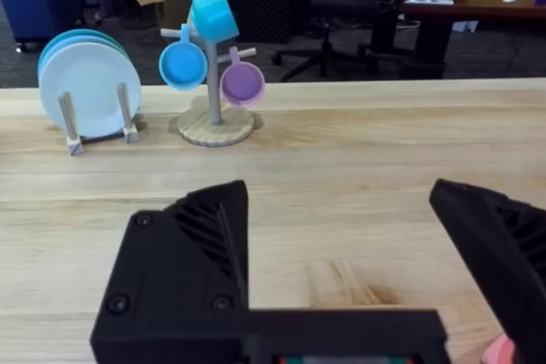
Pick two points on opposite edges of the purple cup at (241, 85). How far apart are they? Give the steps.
Physical size ~ 5.5 cm
Edge pixels: (235, 106), (248, 63)
Size in pixels = sqrt((248 - 235)**2 + (106 - 63)**2) = 45 px
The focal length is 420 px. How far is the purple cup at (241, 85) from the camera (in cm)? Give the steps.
Distance from the camera = focal length * physical size / size in pixels = 420 * 5.5 / 45 = 51.3 cm
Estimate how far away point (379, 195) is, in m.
0.444
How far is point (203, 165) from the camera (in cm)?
49.0
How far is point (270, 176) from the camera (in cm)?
47.2
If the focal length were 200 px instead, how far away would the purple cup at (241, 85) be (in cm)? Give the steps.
Distance from the camera = focal length * physical size / size in pixels = 200 * 5.5 / 45 = 24.4 cm
